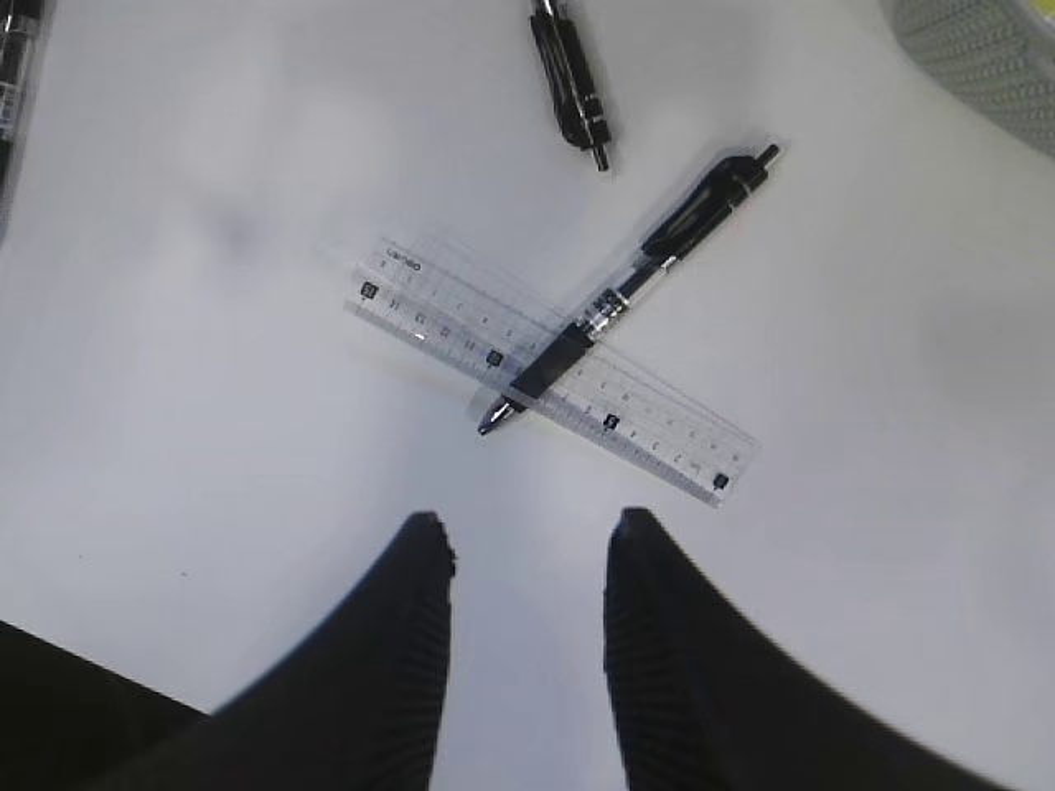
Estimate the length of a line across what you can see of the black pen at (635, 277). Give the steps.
Real size ≈ 13.9 cm
Endpoints: (480, 432), (758, 155)
Apparent size = √((758 − 480)² + (432 − 155)²) = 392 px
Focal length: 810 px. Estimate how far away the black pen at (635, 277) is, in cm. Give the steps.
Depth = focal length × real size ÷ apparent size = 810 × 13.9 ÷ 392 = 28.7 cm
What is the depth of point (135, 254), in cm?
29.6
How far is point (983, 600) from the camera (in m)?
0.32
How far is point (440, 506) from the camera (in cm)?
31.0
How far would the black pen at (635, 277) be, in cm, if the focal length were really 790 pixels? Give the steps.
Depth = focal length × real size ÷ apparent size = 790 × 13.9 ÷ 392 = 28.0 cm
